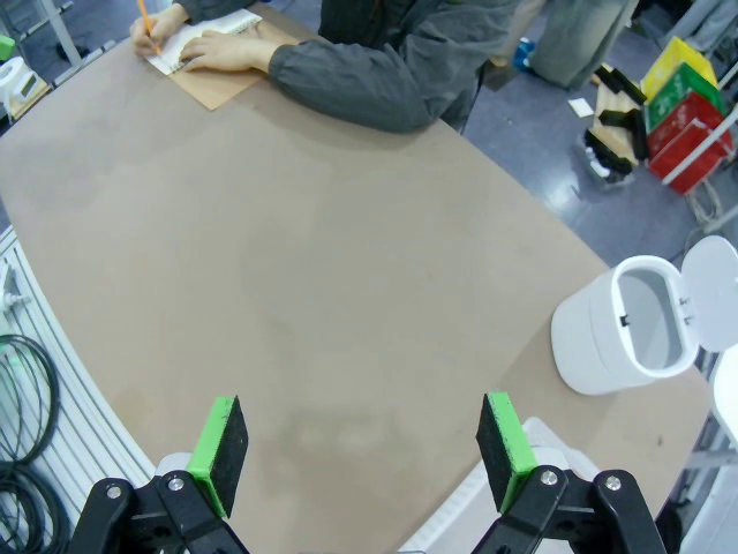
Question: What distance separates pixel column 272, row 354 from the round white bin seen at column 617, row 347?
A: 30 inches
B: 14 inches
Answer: B

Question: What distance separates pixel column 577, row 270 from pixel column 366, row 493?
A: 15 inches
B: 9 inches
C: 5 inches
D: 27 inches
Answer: A

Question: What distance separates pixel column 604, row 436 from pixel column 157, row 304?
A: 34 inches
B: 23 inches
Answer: B

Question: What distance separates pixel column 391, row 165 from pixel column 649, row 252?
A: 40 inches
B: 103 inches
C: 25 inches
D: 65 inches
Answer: D

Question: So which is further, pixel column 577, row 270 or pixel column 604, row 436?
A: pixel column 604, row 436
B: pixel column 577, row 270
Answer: B

